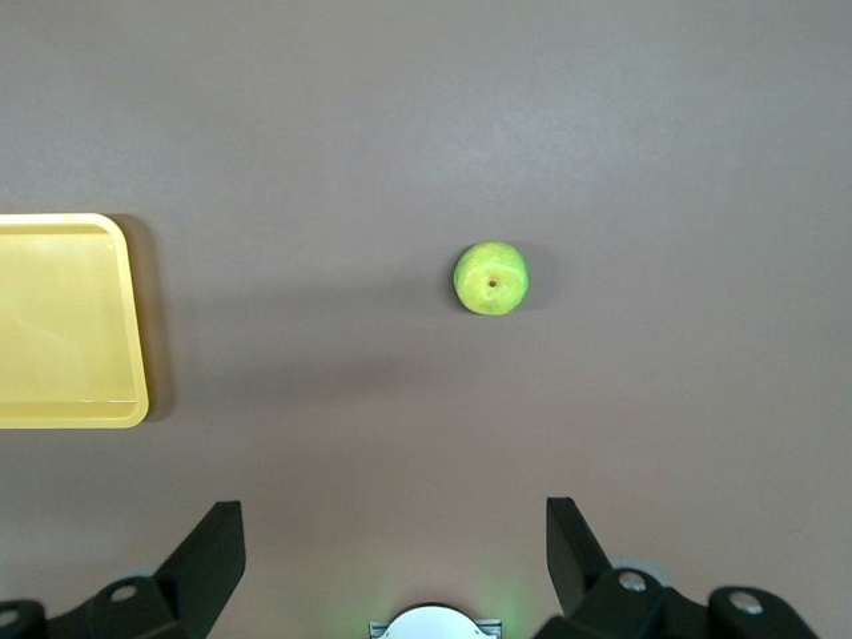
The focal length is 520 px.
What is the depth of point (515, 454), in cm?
66.2
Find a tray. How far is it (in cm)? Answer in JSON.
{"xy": [72, 373], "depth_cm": 65.5}
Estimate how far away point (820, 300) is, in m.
0.603
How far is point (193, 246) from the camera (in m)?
0.616
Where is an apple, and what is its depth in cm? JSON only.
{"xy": [489, 278], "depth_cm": 54.6}
